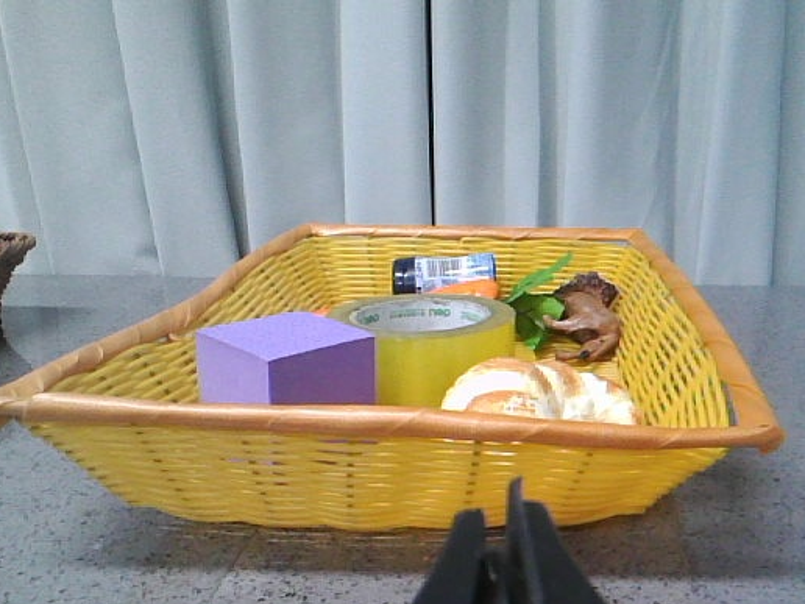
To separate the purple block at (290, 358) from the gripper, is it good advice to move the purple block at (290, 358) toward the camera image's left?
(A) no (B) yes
(B) yes

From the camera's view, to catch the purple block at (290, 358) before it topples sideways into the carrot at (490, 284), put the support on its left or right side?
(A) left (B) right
(B) right

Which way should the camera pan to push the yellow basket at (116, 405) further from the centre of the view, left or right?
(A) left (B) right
(B) right

